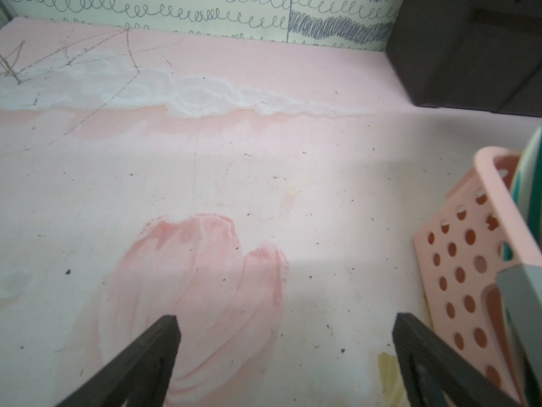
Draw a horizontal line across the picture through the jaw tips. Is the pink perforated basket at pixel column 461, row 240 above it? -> Yes.
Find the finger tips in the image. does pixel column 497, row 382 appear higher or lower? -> Pixel column 497, row 382 is lower in the image.
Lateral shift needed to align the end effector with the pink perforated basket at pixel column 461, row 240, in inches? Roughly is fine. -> 4 in right.
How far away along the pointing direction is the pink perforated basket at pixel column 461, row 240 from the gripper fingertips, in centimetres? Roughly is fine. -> The pink perforated basket at pixel column 461, row 240: 4 cm.
